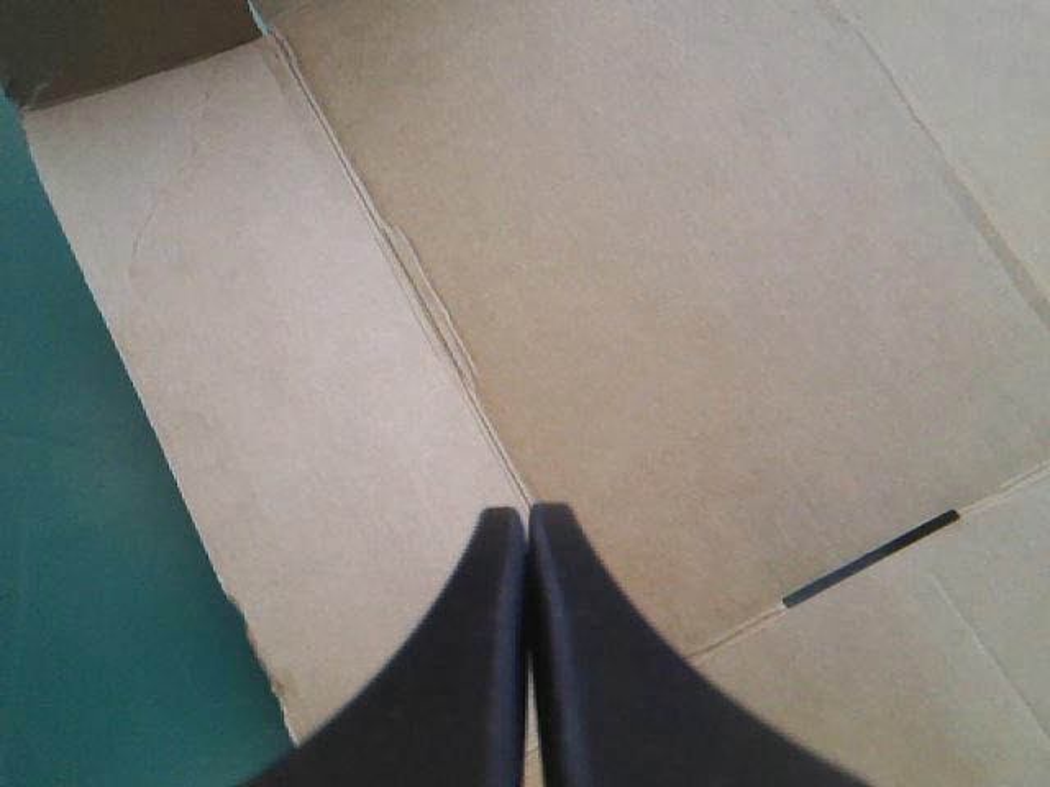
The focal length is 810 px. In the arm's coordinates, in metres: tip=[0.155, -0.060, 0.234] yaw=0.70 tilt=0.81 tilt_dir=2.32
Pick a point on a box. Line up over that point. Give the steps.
Box: pixel (657, 295)
Spot straight below the gripper: (555, 667)
Gap right in the image ≈ 0.048 m
Gap up in the image ≈ 0.143 m
Image right, in the arm's axes = (cos(yaw), sin(yaw)) = (cos(0.70), sin(0.70)) = (0.765, 0.644)
Image up, in the arm's axes = (-sin(yaw), cos(yaw)) = (-0.644, 0.765)
Move = gap right · image right + gap up · image up = 0.048 · (0.765, 0.644) + 0.143 · (-0.644, 0.765) = (-0.055, 0.140) m
Goal = tip + move = (0.155, -0.060) + (-0.055, 0.140) = (0.100, 0.080) m
Length of the move = √((-0.055)² + 0.140²) = 0.150 m
Already lined up (within 0.02 m)? 0.150 ≥ 0.02, so no
